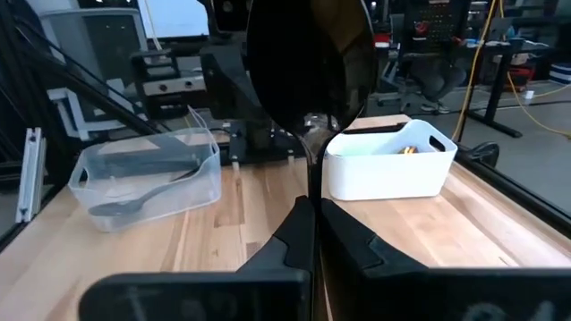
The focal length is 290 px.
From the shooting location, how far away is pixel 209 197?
458 millimetres

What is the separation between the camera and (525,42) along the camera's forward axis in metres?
2.363

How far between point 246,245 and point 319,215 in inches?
12.05

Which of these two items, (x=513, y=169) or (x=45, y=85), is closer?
(x=45, y=85)

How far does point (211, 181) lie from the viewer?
0.449m

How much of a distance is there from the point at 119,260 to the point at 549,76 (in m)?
5.427

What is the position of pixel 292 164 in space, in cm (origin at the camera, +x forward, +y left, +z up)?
(56.4, -1.3, -0.7)

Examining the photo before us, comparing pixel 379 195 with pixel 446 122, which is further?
pixel 446 122

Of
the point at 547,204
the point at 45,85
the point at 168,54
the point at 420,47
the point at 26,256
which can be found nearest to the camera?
the point at 168,54

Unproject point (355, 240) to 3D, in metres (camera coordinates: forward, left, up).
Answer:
(0.072, -0.017, -0.020)

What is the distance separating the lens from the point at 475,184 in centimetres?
47.5

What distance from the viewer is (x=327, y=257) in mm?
86

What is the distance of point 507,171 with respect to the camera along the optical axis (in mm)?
2067

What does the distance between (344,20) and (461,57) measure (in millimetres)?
2577

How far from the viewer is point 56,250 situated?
1.247 feet

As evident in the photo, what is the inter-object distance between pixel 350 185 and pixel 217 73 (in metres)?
0.278

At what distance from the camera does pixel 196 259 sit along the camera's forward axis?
35.8 cm

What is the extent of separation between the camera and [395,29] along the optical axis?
2234 millimetres

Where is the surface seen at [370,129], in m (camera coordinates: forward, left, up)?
(0.668, -0.196, 0.072)

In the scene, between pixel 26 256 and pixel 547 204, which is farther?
pixel 547 204

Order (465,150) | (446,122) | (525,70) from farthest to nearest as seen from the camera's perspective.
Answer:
1. (525,70)
2. (446,122)
3. (465,150)

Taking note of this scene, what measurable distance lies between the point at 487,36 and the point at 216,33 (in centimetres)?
260.6

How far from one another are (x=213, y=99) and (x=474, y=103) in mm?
3818
